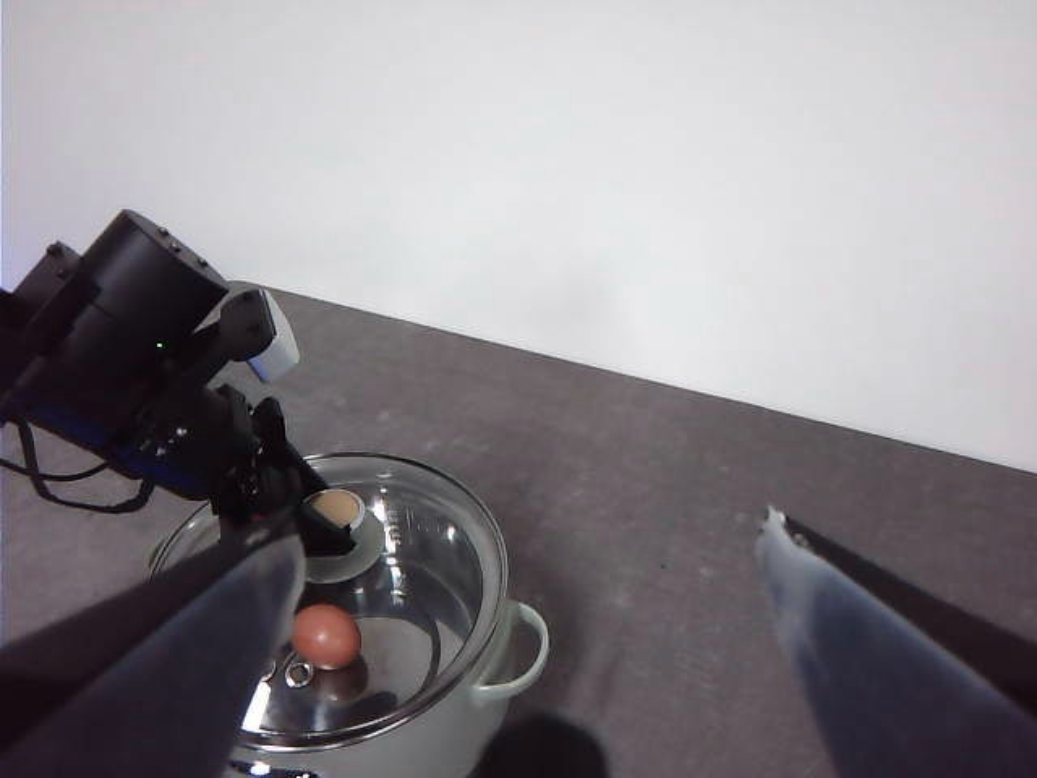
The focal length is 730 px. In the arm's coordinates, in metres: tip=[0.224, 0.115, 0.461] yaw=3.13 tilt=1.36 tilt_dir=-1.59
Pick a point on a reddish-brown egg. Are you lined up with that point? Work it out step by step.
Reddish-brown egg: at (326, 632)
Going straight down, the gripper lands: below the picture
Gap right in the picture ≈ -0.128 m
Gap up in the picture ≈ 0.246 m
Picture right, in the arm's axes = (cos(yaw), sin(yaw)) = (cos(3.13), sin(3.13)) = (-1.000, 0.012)
Picture up, in the arm's axes = (-sin(yaw), cos(yaw)) = (-0.012, -1.000)
Move = gap right × picture right + gap up × picture up = -0.128 × (-1.000, 0.012) + 0.246 × (-0.012, -1.000) = (0.125, -0.248) m
New position = tip + move = (0.224, 0.115) + (0.125, -0.248) = (0.349, -0.133) m
Length of the move = √(0.125² + (-0.248)²) = 0.278 m
Lined up (within 0.02 m)? 0.278 ≥ 0.02, so no
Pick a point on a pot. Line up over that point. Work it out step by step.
Pot: at (415, 709)
Going straight down, the gripper lands: below the picture
Gap right in the picture ≈ -0.052 m
Gap up in the picture ≈ 0.161 m
Picture right, in the arm's axes = (cos(yaw), sin(yaw)) = (cos(3.13), sin(3.13)) = (-1.000, 0.012)
Picture up, in the arm's axes = (-sin(yaw), cos(yaw)) = (-0.012, -1.000)
Move = gap right × picture right + gap up × picture up = -0.052 × (-1.000, 0.012) + 0.161 × (-0.012, -1.000) = (0.050, -0.162) m
New position = tip + move = (0.224, 0.115) + (0.050, -0.162) = (0.274, -0.047) m
Length of the move = √(0.050² + (-0.162)²) = 0.170 m
Lined up to begin with (within 0.02 m)? 0.170 ≥ 0.02, so no
